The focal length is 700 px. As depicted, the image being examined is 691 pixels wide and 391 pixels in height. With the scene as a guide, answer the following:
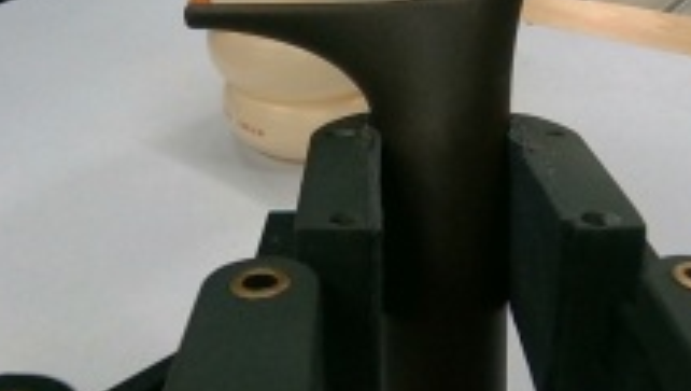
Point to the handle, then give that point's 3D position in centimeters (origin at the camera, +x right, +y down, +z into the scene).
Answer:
[440,205], at (1.3, 0.1, 9.2)

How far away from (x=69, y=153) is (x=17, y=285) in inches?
4.00

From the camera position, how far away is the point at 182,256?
0.966 feet

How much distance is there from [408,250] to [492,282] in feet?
0.041

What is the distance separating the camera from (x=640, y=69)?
37.8 cm

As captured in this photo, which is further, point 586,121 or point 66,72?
point 66,72

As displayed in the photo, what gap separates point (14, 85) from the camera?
1.487 feet

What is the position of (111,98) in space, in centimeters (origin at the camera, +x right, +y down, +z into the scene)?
(-13.7, -5.7, 42.4)

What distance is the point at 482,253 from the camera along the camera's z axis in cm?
9.4

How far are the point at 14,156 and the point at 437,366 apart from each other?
34.4 centimetres

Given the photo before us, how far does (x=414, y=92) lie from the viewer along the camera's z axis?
0.291 feet

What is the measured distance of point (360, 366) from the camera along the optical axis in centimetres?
7.9

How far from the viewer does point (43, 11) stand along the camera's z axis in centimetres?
56.2

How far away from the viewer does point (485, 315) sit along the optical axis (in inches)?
3.76

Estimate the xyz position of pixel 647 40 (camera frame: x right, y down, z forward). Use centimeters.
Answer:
(19.7, -10.1, 44.5)

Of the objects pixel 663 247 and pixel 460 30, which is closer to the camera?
pixel 460 30

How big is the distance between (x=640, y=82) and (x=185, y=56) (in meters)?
0.279
